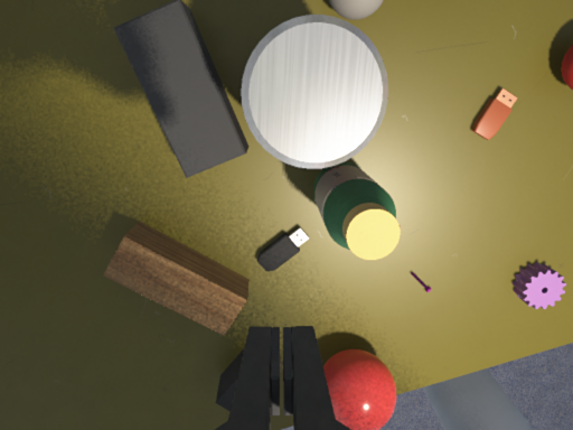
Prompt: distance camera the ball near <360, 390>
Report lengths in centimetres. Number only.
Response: 31.5

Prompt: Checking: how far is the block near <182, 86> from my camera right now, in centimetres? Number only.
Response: 26.3

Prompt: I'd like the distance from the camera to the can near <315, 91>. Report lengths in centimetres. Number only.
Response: 19.9

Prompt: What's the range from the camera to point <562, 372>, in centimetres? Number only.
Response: 146.2

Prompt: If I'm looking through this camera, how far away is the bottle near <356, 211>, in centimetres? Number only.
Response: 22.8

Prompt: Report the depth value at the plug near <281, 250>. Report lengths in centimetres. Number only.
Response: 33.1

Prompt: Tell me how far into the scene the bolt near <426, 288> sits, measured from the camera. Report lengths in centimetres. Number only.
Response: 35.3

